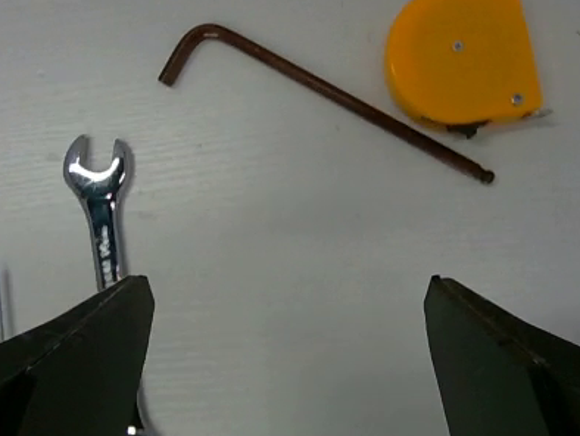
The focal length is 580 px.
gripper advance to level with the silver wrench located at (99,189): 4 inches
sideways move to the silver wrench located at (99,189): left: 3 inches
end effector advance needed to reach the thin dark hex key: 6 inches
